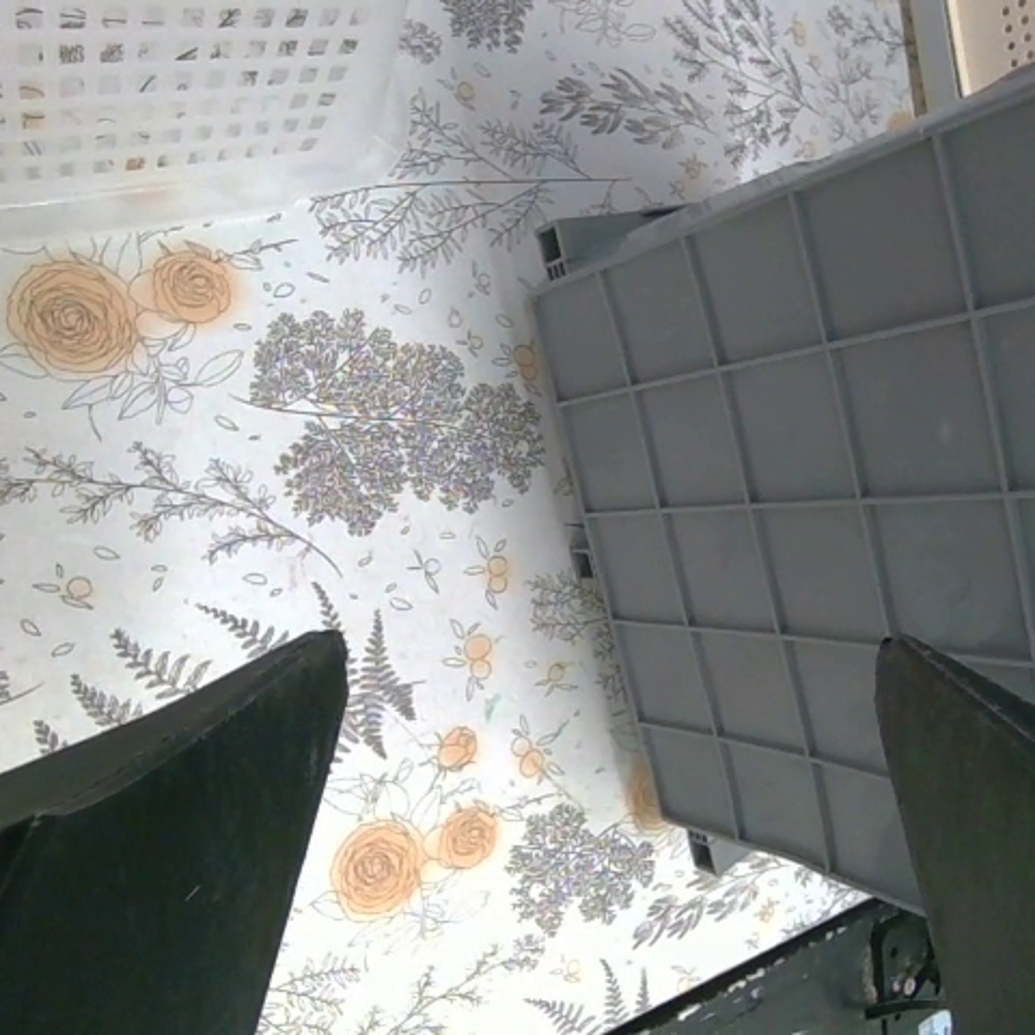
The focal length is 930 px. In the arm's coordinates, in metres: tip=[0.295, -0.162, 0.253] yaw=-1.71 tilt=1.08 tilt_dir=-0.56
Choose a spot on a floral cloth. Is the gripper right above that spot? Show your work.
Floral cloth: pixel (218, 447)
Going straight down, the gripper lands at: (220, 609)
Offset right in the picture: about -0.003 m
Offset up in the picture: about 0.060 m
Picture right, in the arm's axes = (cos(yaw), sin(yaw)) = (cos(-1.71), sin(-1.71)) = (-0.139, -0.990)
Picture up, in the arm's axes = (-sin(yaw), cos(yaw)) = (0.990, -0.139)
Move = offset right * picture right + offset up * picture up = -0.003 * (-0.139, -0.990) + 0.060 * (0.990, -0.139) = (0.060, -0.005) m
New position = tip + move = (0.295, -0.162) + (0.060, -0.005) = (0.355, -0.167) m
Distance to move = sqrt(0.060^2 + (-0.005)^2) = 0.060 m
Lined up (within 0.02 m)? 0.060 >= 0.02, so no
